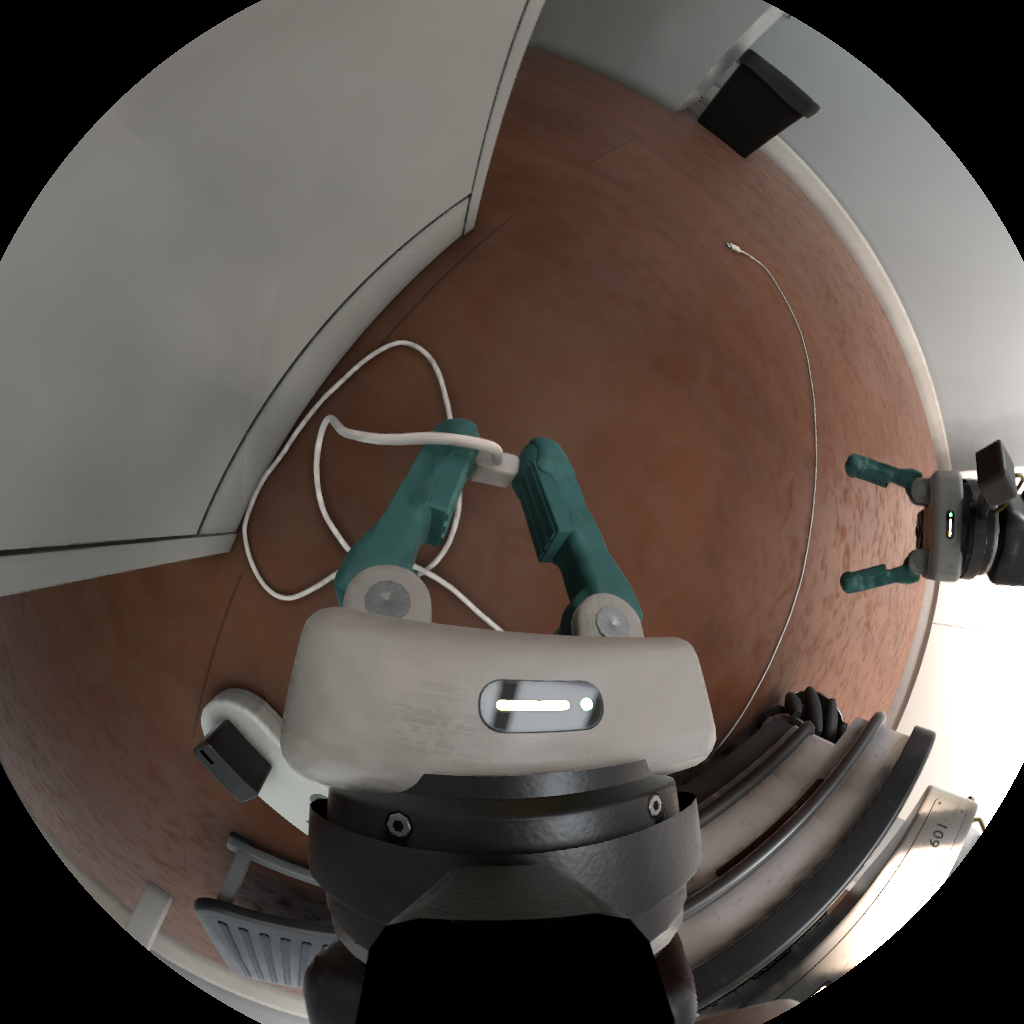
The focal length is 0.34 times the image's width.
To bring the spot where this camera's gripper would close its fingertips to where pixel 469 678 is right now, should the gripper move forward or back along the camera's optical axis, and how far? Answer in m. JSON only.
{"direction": "back", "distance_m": 0.078}

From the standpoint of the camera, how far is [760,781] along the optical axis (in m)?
0.190

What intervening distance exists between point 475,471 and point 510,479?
12mm

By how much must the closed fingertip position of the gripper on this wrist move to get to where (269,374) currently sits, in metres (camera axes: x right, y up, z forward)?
(-0.122, 0.052, 0.018)

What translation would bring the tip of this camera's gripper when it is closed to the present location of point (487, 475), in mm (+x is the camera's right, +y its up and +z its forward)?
(-3, -8, -3)

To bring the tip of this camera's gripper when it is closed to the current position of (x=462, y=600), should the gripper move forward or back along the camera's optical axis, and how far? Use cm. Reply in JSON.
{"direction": "forward", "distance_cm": 10.2}

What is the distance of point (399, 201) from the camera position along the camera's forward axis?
0.416ft

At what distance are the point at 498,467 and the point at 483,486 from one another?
0.081 feet

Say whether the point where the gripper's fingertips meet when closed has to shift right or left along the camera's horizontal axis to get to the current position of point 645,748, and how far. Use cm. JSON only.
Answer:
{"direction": "right", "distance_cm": 2.6}

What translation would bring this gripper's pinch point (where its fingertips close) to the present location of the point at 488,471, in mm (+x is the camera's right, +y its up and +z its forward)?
(-2, -7, -7)

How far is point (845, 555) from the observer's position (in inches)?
14.36

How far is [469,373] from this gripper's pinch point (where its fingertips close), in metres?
0.137

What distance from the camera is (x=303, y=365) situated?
0.168 meters

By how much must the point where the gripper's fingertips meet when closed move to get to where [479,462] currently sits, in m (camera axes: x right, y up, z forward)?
(-0.005, -0.004, -0.009)

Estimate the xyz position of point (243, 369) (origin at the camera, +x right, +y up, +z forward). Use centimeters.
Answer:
(-12.6, 6.7, 11.7)

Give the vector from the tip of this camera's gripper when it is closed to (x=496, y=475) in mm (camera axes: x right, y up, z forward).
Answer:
(0, -8, -4)

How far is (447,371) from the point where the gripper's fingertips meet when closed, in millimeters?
138

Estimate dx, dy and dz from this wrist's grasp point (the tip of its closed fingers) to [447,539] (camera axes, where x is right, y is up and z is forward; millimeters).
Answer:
(-37, -39, 101)

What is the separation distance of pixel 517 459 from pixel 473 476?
0.058ft

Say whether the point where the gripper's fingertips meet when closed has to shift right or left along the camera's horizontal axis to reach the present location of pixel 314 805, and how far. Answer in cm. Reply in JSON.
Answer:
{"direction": "left", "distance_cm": 2.9}
